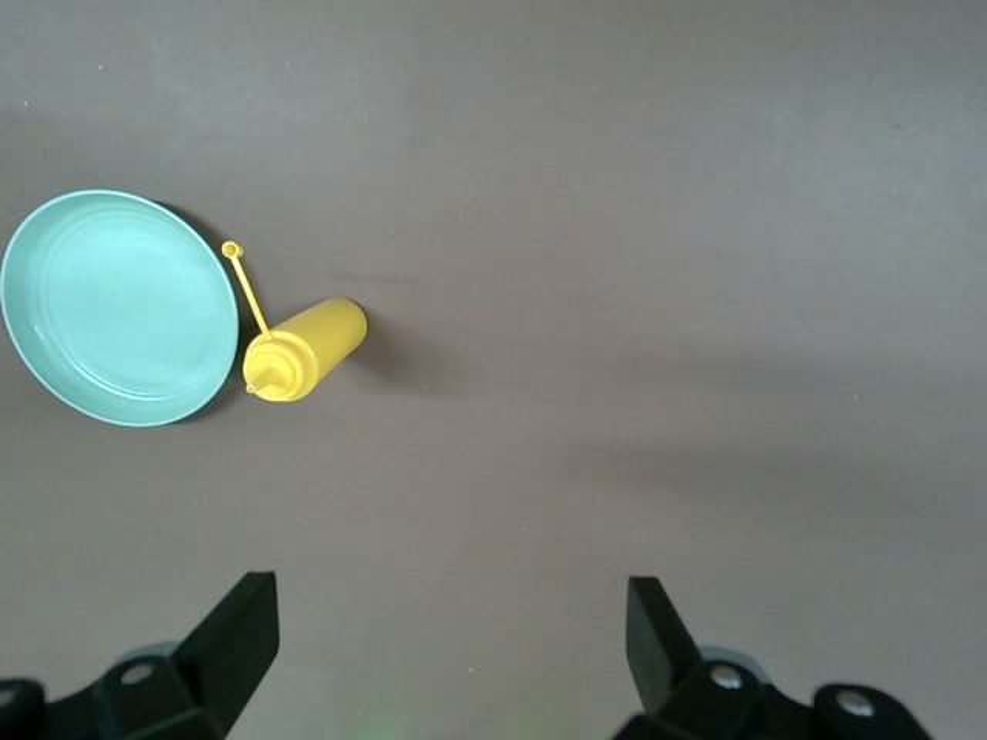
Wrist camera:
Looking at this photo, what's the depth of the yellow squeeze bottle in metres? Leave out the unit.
0.375

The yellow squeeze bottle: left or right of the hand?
left

